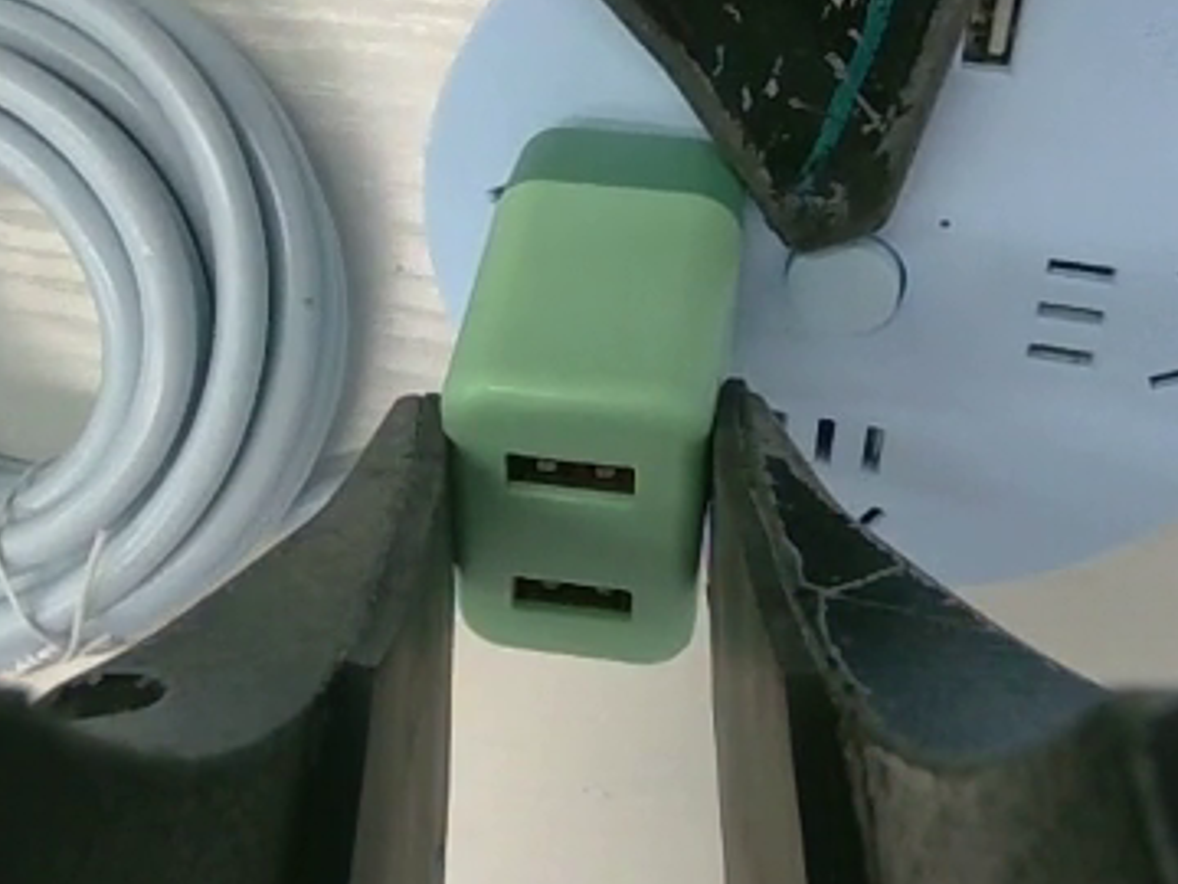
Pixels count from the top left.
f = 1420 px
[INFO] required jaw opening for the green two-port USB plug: 2.5 centimeters
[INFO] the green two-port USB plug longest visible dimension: 6.0 centimeters
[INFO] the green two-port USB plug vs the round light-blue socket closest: the green two-port USB plug
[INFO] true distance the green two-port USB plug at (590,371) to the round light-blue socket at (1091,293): 6.6 centimeters
